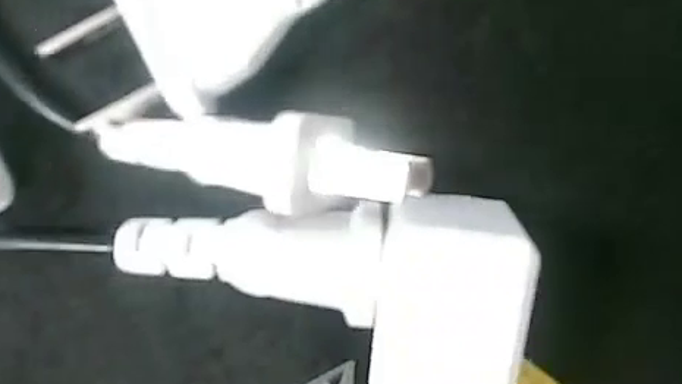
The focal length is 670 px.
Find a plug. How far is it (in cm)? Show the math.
Location: (299, 160)
Opposite edges: (265, 123), (265, 207)
Apparent size = 207 - 123 = 84 px
True size: about 1.2 cm
Distance = focal length * true size / apparent size = 670 * 1.2 / 84 = 9.6 cm
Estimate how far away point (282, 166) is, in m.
0.097
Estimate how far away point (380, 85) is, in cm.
11.2
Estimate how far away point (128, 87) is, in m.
0.115
